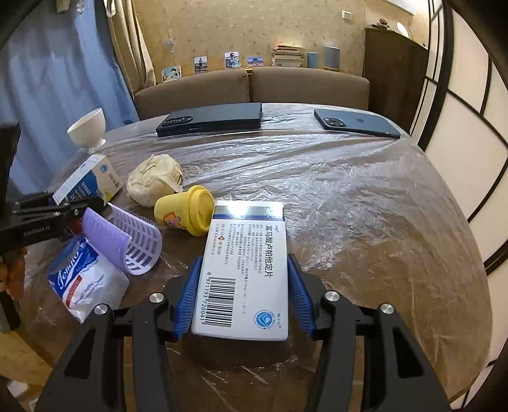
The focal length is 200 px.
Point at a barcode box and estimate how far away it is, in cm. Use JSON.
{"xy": [242, 288], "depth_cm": 9.7}
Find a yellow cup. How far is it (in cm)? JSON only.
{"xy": [187, 210], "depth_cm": 12.7}
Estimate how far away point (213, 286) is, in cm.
9.8
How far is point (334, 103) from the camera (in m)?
1.181
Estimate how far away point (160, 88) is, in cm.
117.1
